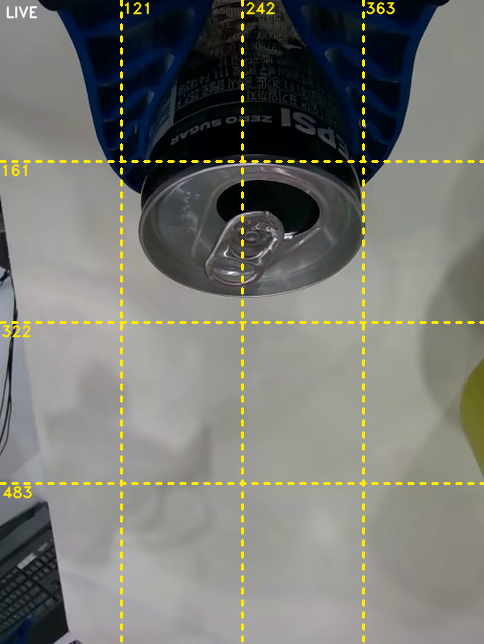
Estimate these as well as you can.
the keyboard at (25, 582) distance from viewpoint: 781 mm.
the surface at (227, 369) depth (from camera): 379 mm.
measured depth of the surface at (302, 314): 348 mm.
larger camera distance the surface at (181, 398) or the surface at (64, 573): The surface at (64, 573).
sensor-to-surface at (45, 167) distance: 334 mm.
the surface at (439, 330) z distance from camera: 336 mm.
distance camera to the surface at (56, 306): 382 mm.
